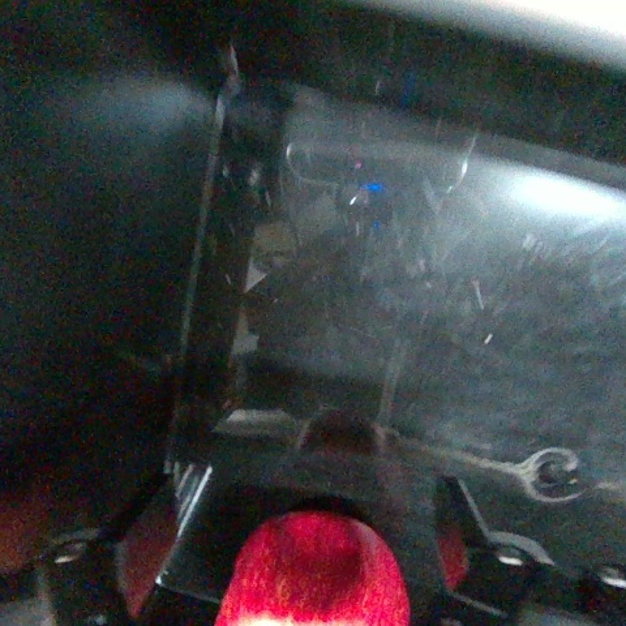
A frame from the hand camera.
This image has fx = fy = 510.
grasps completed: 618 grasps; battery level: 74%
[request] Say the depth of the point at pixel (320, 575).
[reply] As far as I can tell, the point at pixel (320, 575) is 6.7 inches from the camera.
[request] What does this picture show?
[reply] A dim, blurry close-up shows a rounded red object between dark gripper parts, in front of a scuffed, shiny grey surface with faint reflections.
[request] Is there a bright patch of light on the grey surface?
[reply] Yes, there is.
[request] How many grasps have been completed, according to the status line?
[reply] 618 grasps have been completed.
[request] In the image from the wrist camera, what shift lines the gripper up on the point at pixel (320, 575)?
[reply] To aim the arm at the point at pixel (320, 575), jog it 0.2 inches right and 1.0 inches down.
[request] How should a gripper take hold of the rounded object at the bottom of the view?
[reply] Close the jaws gently and evenly on both of its sides so that it doesn't slip or bruise.
